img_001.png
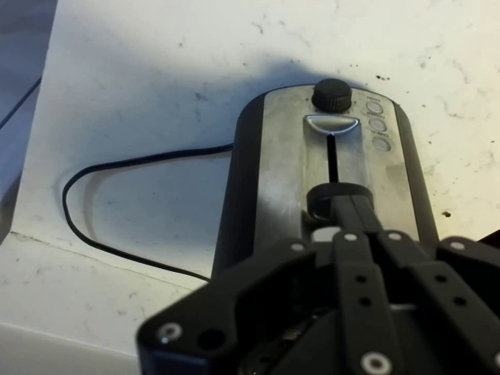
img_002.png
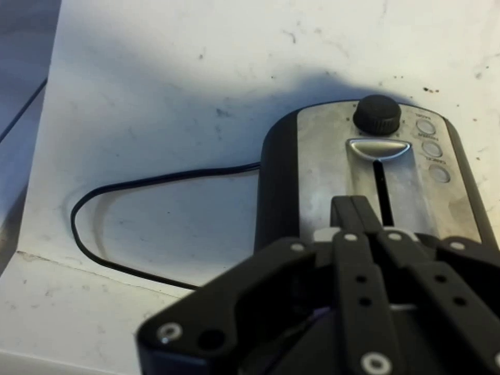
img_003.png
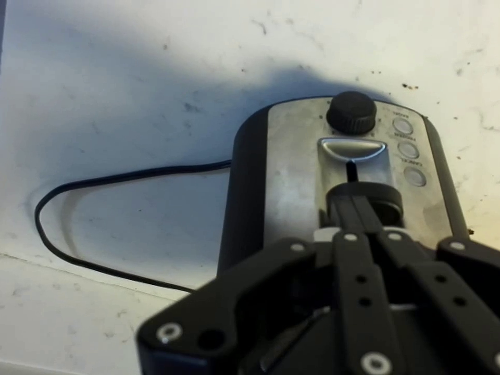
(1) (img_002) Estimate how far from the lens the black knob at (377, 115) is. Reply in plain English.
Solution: The distance from the camera to the black knob at (377, 115) is 22.9 centimeters.
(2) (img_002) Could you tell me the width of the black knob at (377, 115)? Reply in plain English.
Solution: The true width of the black knob at (377, 115) is 2.7 centimeters.
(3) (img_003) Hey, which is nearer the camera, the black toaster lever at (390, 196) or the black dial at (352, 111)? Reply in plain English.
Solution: Of the black toaster lever at (390, 196) and the black dial at (352, 111), nearest the camera position is the black toaster lever.
